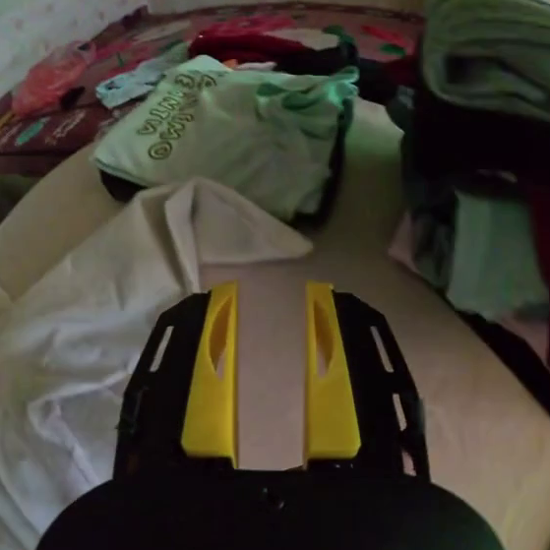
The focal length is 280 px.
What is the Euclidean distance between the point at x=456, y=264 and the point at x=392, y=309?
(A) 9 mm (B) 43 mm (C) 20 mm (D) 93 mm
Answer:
(D) 93 mm
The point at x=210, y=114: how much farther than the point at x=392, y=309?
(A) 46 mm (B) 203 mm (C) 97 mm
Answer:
(A) 46 mm
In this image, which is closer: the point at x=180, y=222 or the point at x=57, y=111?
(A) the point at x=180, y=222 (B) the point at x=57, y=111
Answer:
(A) the point at x=180, y=222
